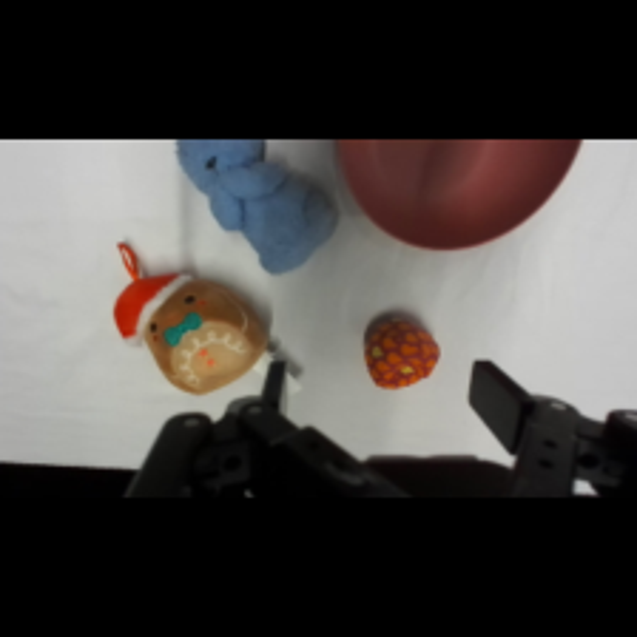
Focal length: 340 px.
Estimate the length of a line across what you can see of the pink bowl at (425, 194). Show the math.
Real size ~ 15.0 cm
Edges: (354, 194), (550, 194)
Size in the image = 550 - 354 = 196 px
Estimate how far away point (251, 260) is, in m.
0.34
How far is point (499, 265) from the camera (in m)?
0.34
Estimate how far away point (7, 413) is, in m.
0.41
